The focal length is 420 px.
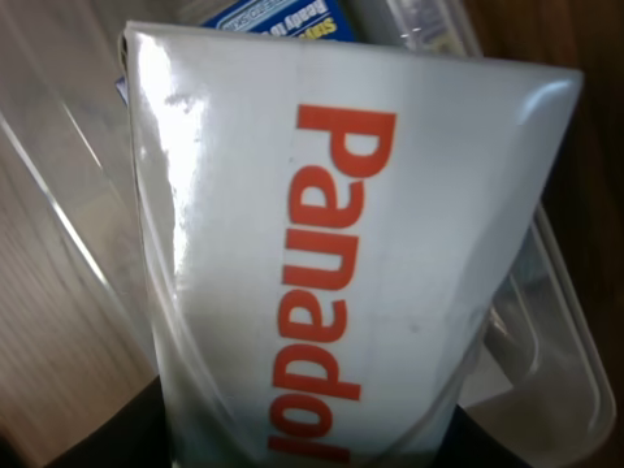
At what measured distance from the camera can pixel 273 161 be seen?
53 mm

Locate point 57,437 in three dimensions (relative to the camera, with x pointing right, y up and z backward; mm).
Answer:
(-167, -133, -267)

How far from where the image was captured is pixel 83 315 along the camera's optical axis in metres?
0.24

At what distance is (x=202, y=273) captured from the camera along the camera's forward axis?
0.06 meters

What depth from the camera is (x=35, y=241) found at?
234 mm

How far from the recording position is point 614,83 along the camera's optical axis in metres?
0.21

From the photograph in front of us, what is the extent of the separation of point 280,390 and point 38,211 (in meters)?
0.23

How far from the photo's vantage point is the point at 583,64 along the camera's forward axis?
210mm

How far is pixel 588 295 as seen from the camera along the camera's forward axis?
240 millimetres

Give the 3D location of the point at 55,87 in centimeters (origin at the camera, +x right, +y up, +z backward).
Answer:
(-13.5, 7.7, -21.3)

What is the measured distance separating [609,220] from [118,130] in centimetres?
26.4

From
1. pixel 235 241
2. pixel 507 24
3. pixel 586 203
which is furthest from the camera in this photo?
pixel 586 203

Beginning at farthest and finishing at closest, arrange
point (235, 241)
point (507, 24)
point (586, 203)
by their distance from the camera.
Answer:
point (586, 203) → point (507, 24) → point (235, 241)

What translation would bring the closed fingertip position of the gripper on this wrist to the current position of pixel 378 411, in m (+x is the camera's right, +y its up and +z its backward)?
(0.014, 0.009, 0.033)

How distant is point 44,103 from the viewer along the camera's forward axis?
0.705ft

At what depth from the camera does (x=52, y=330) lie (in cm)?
24.8

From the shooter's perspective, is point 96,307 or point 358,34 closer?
point 358,34

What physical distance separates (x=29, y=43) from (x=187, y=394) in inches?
8.93

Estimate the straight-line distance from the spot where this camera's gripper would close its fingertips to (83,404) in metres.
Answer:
0.23

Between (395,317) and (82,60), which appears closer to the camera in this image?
(395,317)

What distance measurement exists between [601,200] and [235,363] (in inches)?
9.23

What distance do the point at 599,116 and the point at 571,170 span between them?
2.9cm

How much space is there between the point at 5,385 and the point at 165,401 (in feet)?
0.87

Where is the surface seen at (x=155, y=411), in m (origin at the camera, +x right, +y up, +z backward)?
(-0.025, -0.028, -0.066)

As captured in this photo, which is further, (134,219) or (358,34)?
(134,219)

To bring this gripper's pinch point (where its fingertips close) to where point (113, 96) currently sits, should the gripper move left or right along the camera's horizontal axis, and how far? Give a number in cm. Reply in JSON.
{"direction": "left", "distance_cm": 9.9}

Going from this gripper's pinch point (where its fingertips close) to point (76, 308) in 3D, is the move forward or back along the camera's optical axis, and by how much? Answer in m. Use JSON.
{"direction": "forward", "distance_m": 0.149}
